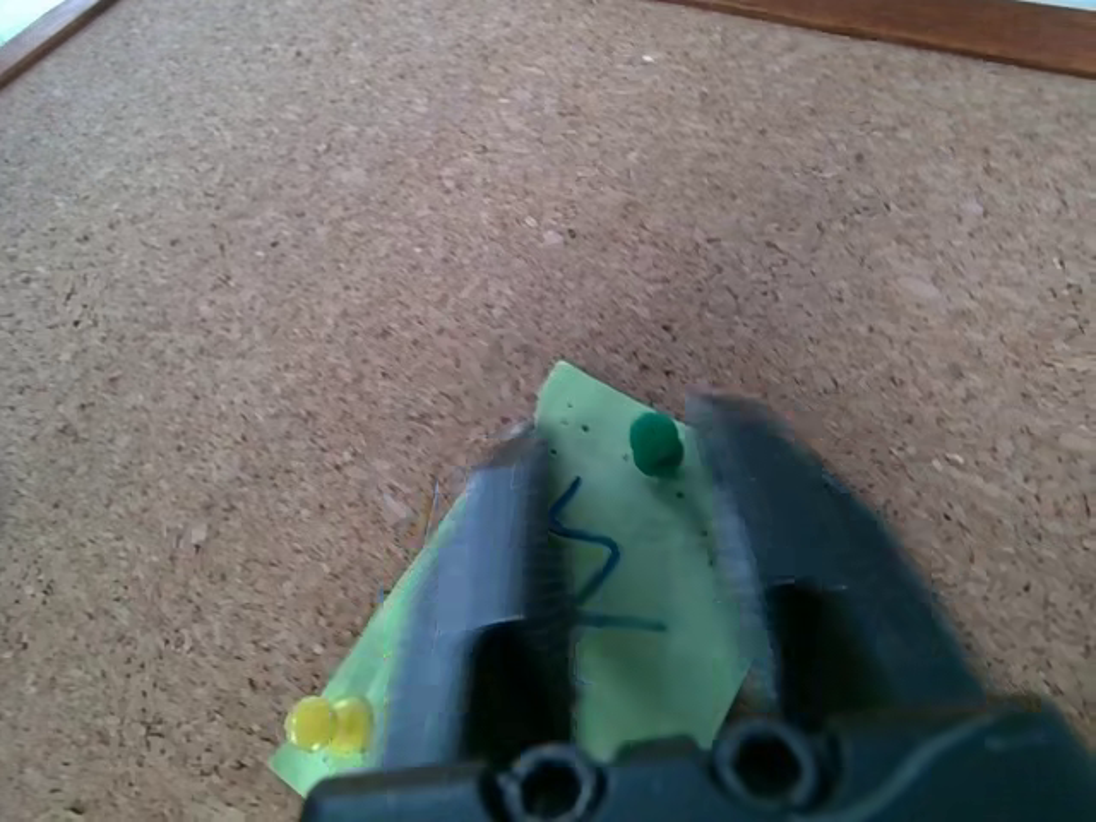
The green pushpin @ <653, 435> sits 4 inches from the camera.
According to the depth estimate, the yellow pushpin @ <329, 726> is 4 inches from the camera.
